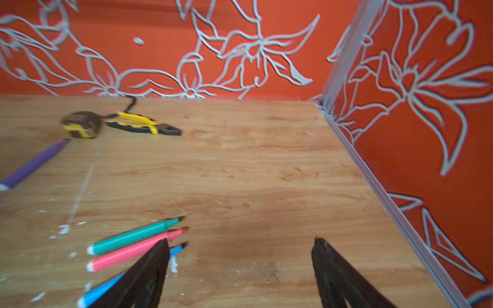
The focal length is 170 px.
Q1. A sideways reach starts at the green pen near <134, 235> and ends at the purple pen near <38, 161>. Which image direction is that, left or right?
A1. Left

Q2. Applying a synthetic depth-of-field filter focused right near the lens, which would lose less detail, the purple pen near <38, 161> or the blue pen near <89, 297>?
A2. The blue pen

Q3. Reading across the image the way English is read, which one comes later, the green pen near <134, 235> or the purple pen near <38, 161>?
A3. The green pen

Q4. If this were one lens of a stereo pair, which would show the larger disparity between left and right images: the purple pen near <38, 161> or the blue pen near <89, 297>?
A4. The blue pen

Q5. Is it false that the blue pen near <89, 297> sits left of the photo's centre?
A5. No

